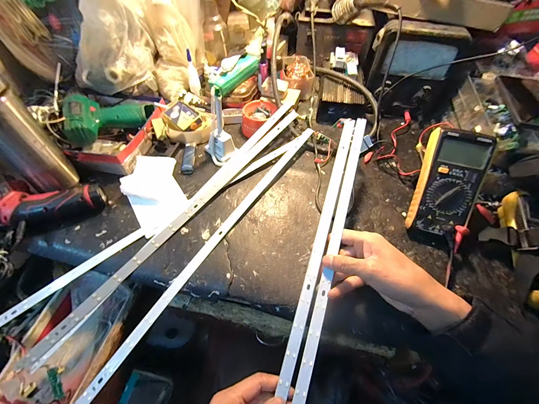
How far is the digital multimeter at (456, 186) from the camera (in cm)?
37.5
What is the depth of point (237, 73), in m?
0.534
